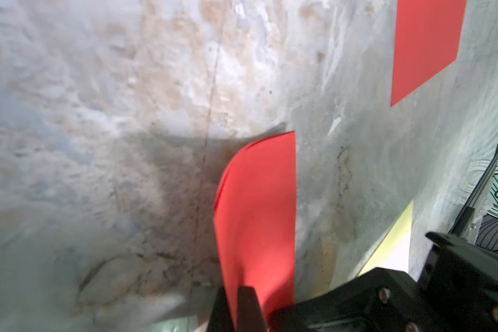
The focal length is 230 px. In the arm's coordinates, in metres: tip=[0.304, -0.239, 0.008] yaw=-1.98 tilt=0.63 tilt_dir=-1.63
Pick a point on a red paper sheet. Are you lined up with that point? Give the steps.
Red paper sheet: at (256, 194)
Where the gripper would land, going straight down: (228, 290)
Error right in the picture ~ 0.013 m
Error up in the picture ~ 0.038 m
Picture right, in the arm's axes = (cos(yaw), sin(yaw)) = (cos(-1.98), sin(-1.98)) = (-0.398, -0.917)
Picture up, in the arm's axes = (-sin(yaw), cos(yaw)) = (0.917, -0.398)
Move = error right * picture right + error up * picture up = 0.013 * (-0.398, -0.917) + 0.038 * (0.917, -0.398) = (0.030, -0.027) m
New position = tip + move = (0.304, -0.239) + (0.030, -0.027) = (0.334, -0.266) m
Length of the move = sqrt(0.030**2 + (-0.027)**2) = 0.040 m
Lined up (within 0.02 m)? 0.040 >= 0.02, so no
